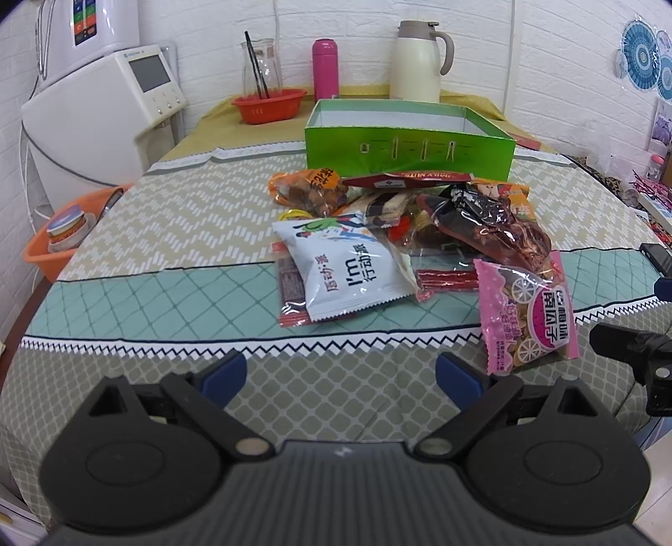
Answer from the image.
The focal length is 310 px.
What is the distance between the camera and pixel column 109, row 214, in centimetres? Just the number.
35.2

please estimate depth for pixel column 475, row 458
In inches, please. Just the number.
2.0

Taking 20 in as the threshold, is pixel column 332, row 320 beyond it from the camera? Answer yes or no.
no

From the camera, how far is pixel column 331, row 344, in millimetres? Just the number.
200

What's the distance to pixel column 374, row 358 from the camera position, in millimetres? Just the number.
192

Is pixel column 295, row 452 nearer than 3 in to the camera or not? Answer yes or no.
yes

